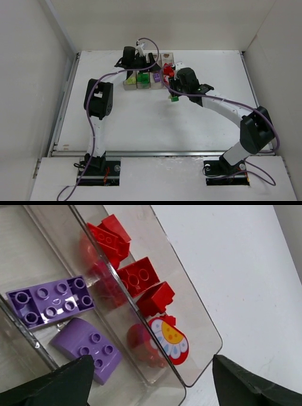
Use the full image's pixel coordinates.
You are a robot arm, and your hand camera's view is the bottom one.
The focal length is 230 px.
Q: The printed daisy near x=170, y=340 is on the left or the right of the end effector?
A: right
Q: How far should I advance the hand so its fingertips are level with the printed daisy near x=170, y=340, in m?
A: about 0.071m
